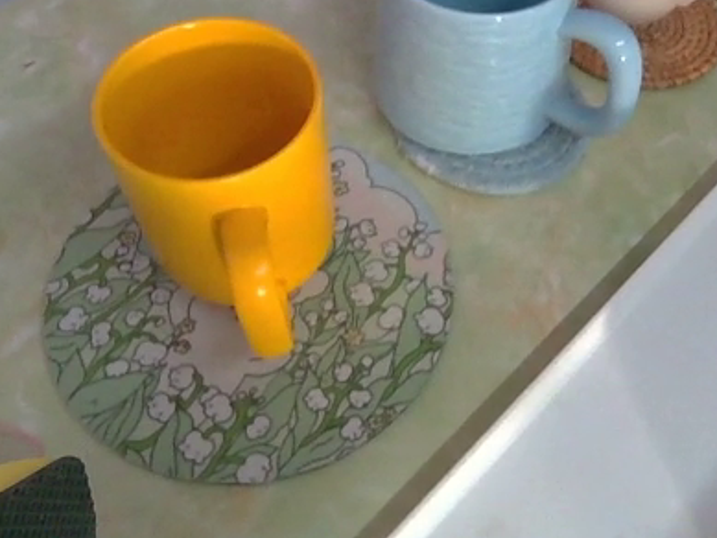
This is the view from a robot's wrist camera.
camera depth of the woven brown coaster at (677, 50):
15.5 in
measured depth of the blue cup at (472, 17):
11.5 in
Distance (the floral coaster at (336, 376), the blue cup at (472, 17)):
6.3 in
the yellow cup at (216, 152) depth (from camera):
13.2 in
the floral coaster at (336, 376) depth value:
12.2 in
